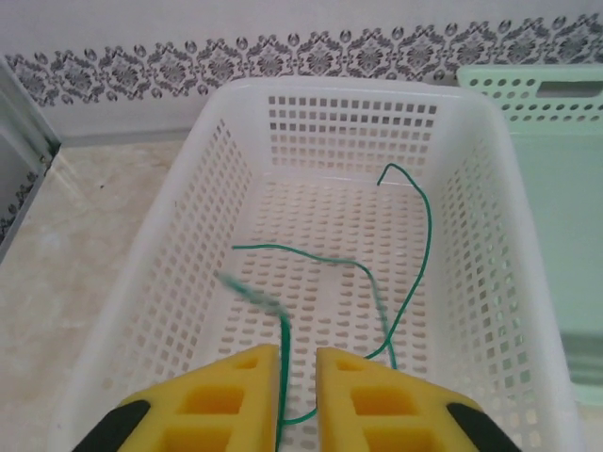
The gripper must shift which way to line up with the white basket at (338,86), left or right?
right

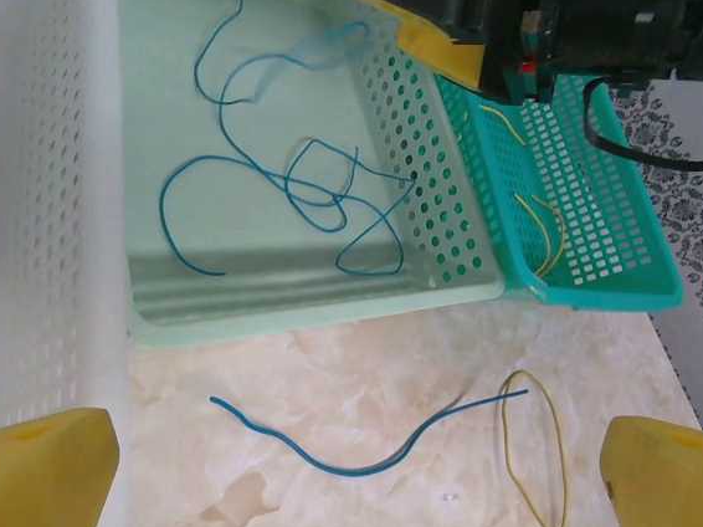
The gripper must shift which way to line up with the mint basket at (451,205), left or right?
right

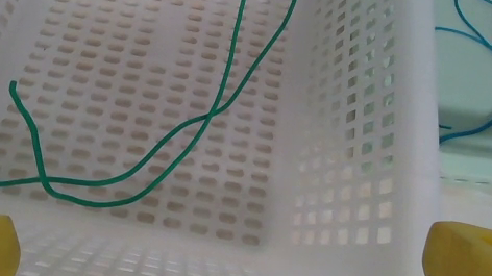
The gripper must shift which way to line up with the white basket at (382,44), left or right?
right

